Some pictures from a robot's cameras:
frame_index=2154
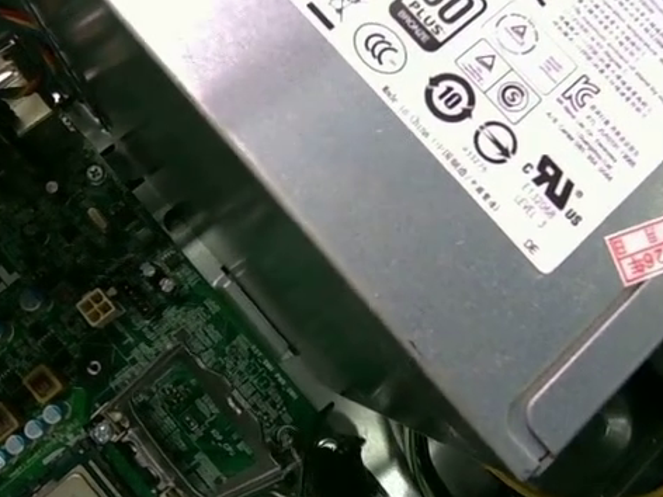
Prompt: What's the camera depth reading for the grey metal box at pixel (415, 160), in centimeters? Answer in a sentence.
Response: In this image, the depth of the grey metal box at pixel (415, 160) is roughly 7.1 cm.

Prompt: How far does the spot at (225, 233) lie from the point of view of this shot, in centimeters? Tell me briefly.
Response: The spot at (225, 233) sits 14.6 cm from the camera.

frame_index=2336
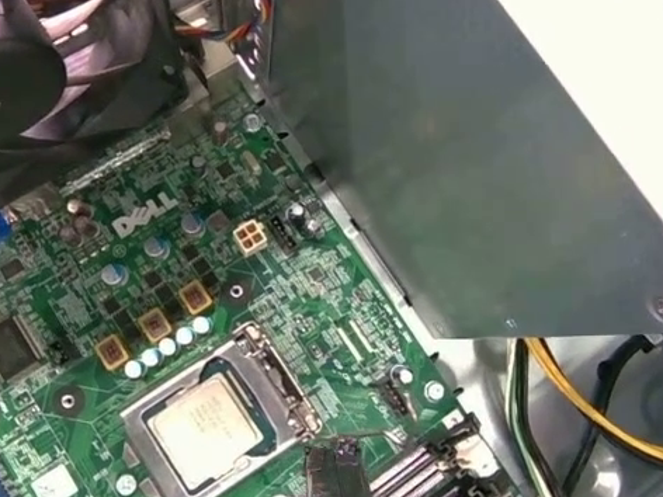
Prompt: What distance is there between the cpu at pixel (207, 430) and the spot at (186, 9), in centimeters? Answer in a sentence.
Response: A straight line from the cpu at pixel (207, 430) to the spot at (186, 9) would be 15.4 cm long.

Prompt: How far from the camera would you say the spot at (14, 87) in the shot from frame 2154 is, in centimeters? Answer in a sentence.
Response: Measured from the camera, the spot at (14, 87) in the shot from frame 2154 is 15.8 cm away.

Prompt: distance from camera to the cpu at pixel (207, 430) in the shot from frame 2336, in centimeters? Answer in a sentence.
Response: The camera sees the cpu at pixel (207, 430) in the shot from frame 2336 at a depth of 20.3 cm.

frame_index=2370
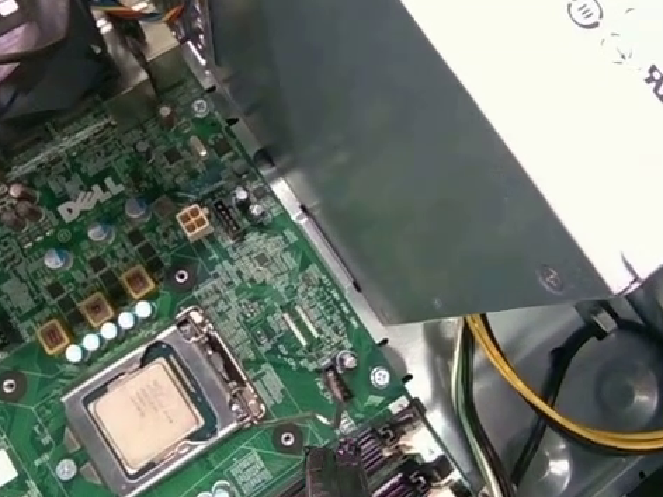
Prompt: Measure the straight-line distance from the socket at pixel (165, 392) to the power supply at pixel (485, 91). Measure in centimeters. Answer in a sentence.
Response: The segment joining the socket at pixel (165, 392) and the power supply at pixel (485, 91) has a length of 16.2 cm.

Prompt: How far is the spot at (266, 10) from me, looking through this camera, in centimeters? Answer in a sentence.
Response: The spot at (266, 10) has a depth from the camera of 14.7 cm.

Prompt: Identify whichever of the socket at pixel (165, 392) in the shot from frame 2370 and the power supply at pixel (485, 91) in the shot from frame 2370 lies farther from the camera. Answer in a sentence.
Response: Looking at the socket at pixel (165, 392) in the shot from frame 2370 and the power supply at pixel (485, 91) in the shot from frame 2370, the one further back is the socket.

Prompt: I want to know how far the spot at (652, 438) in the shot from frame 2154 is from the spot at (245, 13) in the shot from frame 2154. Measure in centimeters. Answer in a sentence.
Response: The vector from the spot at (652, 438) in the shot from frame 2154 to the spot at (245, 13) in the shot from frame 2154 has a length of 23.9 cm.

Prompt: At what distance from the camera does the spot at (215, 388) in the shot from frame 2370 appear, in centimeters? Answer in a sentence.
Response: The camera is separated from the spot at (215, 388) in the shot from frame 2370 by 20.8 cm.

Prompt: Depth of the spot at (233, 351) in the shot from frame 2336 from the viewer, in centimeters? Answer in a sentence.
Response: The camera is separated from the spot at (233, 351) in the shot from frame 2336 by 21.1 cm.

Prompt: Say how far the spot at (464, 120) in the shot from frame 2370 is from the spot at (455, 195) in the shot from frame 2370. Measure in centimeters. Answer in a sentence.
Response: Measured point to point, the spot at (464, 120) in the shot from frame 2370 and the spot at (455, 195) in the shot from frame 2370 are 2.2 cm apart.

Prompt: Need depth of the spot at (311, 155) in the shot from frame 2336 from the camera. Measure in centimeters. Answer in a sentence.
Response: The z-distance from the camera to the spot at (311, 155) in the shot from frame 2336 is 24.0 cm.

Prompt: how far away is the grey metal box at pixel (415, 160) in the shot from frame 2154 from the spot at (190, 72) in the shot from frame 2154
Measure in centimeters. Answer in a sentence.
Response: The real-world distance between the spot at (190, 72) in the shot from frame 2154 and the grey metal box at pixel (415, 160) in the shot from frame 2154 is approximately 3.1 cm.

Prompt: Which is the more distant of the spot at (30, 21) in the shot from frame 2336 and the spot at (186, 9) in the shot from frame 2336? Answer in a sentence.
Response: Depth comparison of the spot at (30, 21) in the shot from frame 2336 and the spot at (186, 9) in the shot from frame 2336: the farther is the spot at (186, 9) in the shot from frame 2336.

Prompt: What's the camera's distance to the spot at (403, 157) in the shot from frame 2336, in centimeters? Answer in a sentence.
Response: The spot at (403, 157) in the shot from frame 2336 lies at roughly 16.3 cm from the camera.

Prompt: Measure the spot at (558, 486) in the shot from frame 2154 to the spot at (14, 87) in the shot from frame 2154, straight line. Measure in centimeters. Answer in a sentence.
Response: The spot at (558, 486) in the shot from frame 2154 and the spot at (14, 87) in the shot from frame 2154 are 24.0 cm apart.

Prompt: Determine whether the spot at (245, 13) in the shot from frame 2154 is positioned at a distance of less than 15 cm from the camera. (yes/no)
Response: Yes

